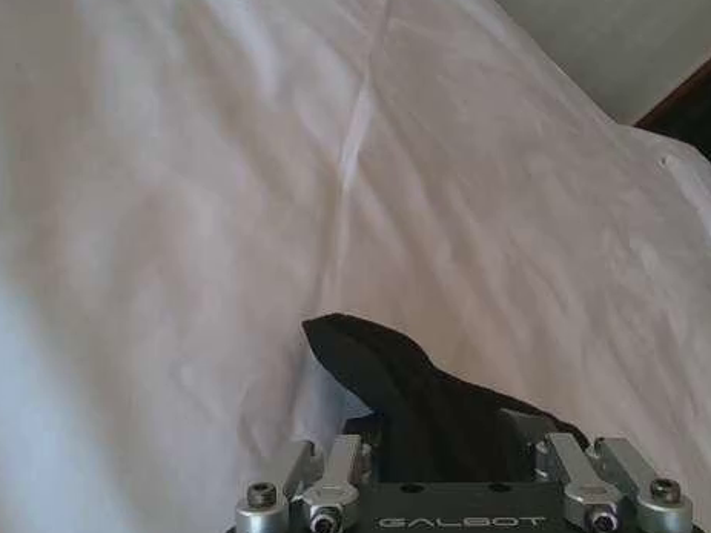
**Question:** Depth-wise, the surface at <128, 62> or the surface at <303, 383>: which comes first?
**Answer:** the surface at <303, 383>

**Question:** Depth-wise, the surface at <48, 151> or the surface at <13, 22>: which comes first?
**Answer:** the surface at <48, 151>

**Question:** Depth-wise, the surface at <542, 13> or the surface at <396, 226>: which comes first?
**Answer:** the surface at <396, 226>

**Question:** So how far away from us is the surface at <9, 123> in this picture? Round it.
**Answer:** 24 centimeters

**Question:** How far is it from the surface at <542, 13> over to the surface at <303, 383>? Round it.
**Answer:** 318 centimeters

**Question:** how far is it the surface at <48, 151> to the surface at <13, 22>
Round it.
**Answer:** 8 centimeters

